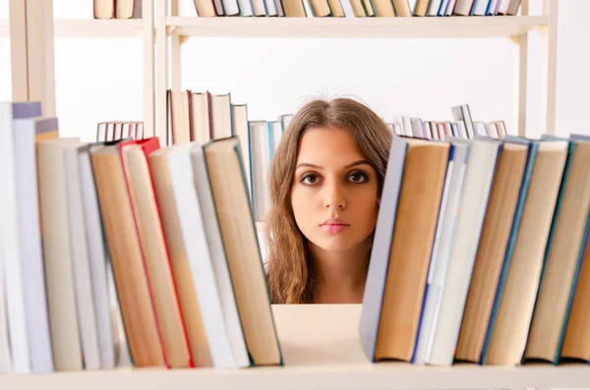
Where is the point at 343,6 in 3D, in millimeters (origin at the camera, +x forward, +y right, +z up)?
(1829, 140, 542)

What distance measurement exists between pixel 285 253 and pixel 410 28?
792 millimetres

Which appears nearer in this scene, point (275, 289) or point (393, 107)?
point (275, 289)

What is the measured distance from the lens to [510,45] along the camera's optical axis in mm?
3363

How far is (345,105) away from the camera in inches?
57.9

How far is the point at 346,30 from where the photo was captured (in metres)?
1.87

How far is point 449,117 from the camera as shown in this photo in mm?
3410

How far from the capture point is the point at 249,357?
61 cm

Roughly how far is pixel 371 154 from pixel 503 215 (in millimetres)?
804

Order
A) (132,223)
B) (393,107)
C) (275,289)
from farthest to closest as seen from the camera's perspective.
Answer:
1. (393,107)
2. (275,289)
3. (132,223)

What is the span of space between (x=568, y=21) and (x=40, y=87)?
3.13 m

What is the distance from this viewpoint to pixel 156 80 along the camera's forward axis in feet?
6.23

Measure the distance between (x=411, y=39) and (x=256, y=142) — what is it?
1.65m

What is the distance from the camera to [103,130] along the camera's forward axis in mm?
2432

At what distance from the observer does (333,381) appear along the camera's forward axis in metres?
0.59

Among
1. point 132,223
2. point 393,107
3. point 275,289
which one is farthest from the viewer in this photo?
point 393,107

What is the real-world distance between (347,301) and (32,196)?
1.03 metres

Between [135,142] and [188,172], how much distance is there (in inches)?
3.7

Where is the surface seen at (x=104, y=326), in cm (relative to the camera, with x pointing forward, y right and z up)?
(59, -18, -12)

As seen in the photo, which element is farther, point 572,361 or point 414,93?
point 414,93

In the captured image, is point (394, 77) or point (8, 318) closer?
point (8, 318)

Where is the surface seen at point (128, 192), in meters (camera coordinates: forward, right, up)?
(0.57, -0.15, 0.00)

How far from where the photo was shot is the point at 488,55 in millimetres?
3383
